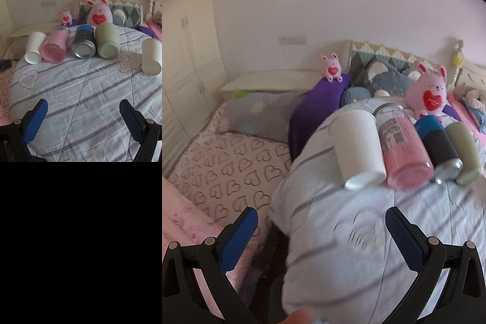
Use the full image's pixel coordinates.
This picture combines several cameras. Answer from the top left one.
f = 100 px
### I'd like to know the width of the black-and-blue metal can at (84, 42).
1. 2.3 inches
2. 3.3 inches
1. 2.3 inches

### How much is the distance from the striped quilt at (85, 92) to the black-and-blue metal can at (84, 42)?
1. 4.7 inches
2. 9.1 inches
1. 4.7 inches

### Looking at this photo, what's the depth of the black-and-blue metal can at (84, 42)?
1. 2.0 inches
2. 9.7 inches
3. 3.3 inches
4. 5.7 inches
2. 9.7 inches

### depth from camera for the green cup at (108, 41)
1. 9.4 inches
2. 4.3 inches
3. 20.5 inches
1. 9.4 inches

